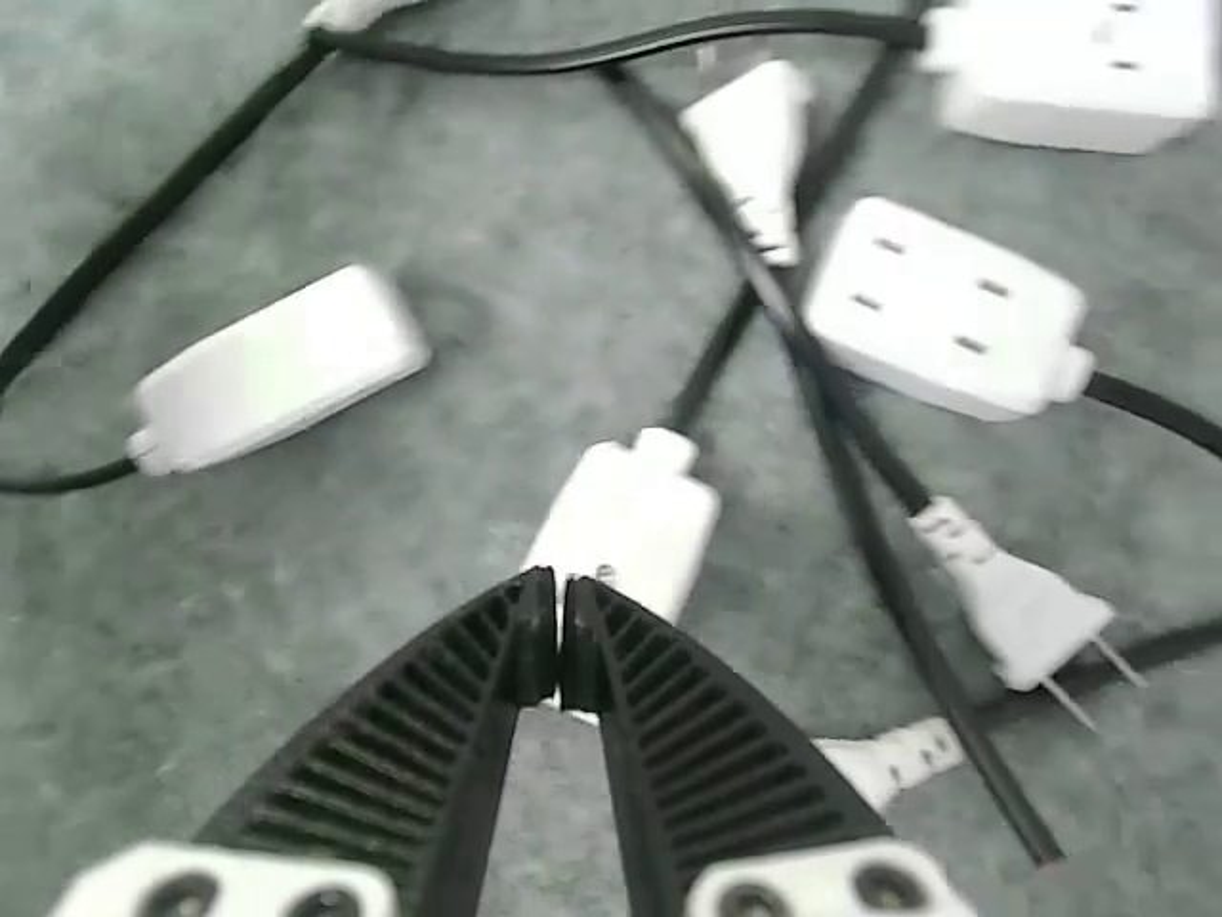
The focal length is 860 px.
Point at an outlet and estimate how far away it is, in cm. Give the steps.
Pixel: (936, 314)
Edges: (823, 265), (1087, 378)
Span in pixels = √((1087 − 823)² + (378 − 265)²) = 287 px
Real span ≈ 5.8 cm
Distance from the camera = focal length × real span / span in pixels = 860 × 5.8 / 287 = 17.4 cm
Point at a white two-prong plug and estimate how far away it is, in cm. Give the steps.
Pixel: (1033, 621)
Edges: (991, 655), (1047, 571)
Span in pixels = √((1047 − 991)² + (655 − 571)²) = 101 px
Real span ≈ 2.0 cm
Distance from the camera = focal length × real span / span in pixels = 860 × 2.0 / 101 = 17.0 cm
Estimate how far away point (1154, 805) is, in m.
0.178
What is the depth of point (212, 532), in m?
0.184
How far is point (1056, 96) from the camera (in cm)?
17.2
